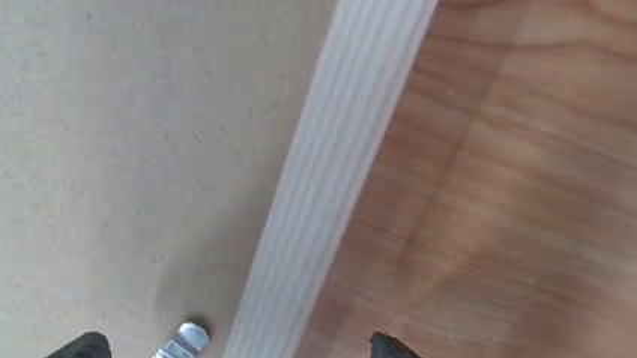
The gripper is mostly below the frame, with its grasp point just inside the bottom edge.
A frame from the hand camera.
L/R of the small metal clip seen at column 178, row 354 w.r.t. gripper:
left
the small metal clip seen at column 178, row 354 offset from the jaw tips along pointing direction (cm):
1.5
